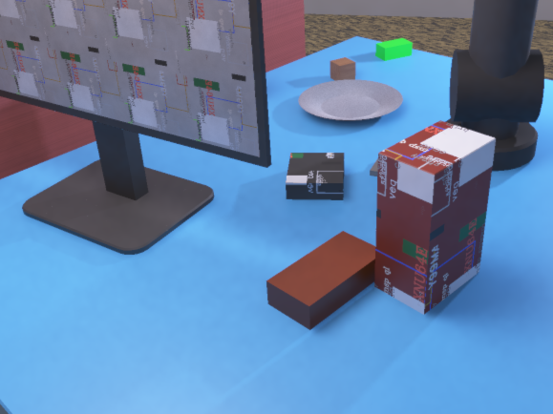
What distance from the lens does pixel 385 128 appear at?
1058 millimetres

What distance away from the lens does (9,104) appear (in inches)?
44.16

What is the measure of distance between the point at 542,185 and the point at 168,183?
500mm

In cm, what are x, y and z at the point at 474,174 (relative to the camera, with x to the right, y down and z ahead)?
(19.1, -3.2, 64.7)

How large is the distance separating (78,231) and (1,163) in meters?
0.407

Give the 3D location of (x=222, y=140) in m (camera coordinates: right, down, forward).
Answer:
(-0.059, -0.073, 0.729)

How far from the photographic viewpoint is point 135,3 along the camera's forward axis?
70.4 cm

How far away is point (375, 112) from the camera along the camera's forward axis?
3.616 feet

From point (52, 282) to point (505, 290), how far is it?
49.8 cm

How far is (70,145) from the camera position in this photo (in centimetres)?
123.4

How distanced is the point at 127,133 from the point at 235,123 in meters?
0.197

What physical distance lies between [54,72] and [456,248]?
1.742ft

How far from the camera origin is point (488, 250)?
0.770 metres

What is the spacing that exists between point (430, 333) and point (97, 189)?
0.495 m

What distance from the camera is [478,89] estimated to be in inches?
34.67

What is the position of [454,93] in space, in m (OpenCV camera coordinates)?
(0.245, -0.156, 0.922)

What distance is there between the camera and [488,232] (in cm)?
80.1

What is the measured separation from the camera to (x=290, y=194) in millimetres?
882
